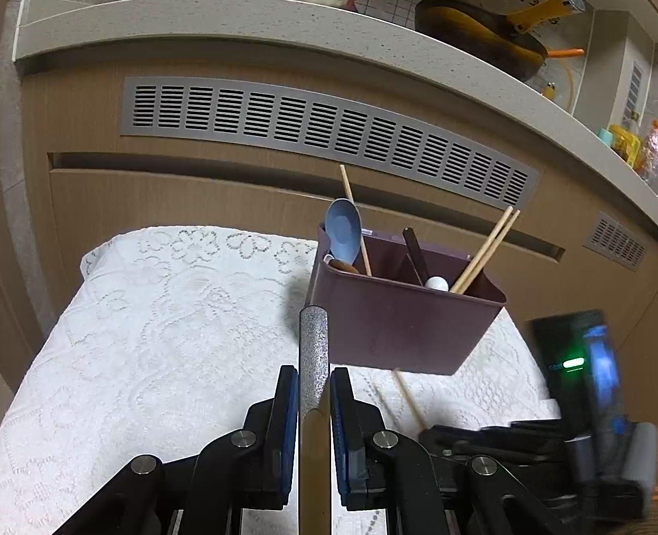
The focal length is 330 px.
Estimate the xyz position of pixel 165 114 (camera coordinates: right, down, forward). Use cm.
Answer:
(-20.2, -19.7, 34.0)

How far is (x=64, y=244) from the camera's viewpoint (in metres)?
0.414

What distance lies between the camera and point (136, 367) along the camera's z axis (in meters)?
0.241

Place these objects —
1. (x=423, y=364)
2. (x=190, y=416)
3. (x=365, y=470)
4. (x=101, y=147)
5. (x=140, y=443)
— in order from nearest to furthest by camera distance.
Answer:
1. (x=365, y=470)
2. (x=140, y=443)
3. (x=190, y=416)
4. (x=423, y=364)
5. (x=101, y=147)

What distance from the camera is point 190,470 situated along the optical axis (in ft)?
0.207

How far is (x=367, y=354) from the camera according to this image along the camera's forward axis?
304 millimetres

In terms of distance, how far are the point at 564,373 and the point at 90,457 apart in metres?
0.300

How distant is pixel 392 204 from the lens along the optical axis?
0.448m

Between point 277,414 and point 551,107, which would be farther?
point 551,107

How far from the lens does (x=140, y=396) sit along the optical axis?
22.0cm

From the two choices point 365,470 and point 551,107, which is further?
point 551,107

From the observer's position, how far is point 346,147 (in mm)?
390

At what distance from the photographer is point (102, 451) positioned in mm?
168

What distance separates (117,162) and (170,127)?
10.1 centimetres

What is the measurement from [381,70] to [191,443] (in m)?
0.430

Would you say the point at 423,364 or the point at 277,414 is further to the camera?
the point at 423,364

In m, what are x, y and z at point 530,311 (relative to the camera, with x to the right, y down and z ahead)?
(0.414, 0.083, 0.572)

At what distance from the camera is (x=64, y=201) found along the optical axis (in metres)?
0.377

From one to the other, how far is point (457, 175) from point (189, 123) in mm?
361

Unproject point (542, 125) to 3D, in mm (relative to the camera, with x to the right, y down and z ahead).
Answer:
(300, -204, 353)

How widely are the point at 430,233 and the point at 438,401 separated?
0.256 m

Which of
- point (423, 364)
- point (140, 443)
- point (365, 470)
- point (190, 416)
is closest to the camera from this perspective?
point (365, 470)

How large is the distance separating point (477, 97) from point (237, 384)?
41.9 centimetres
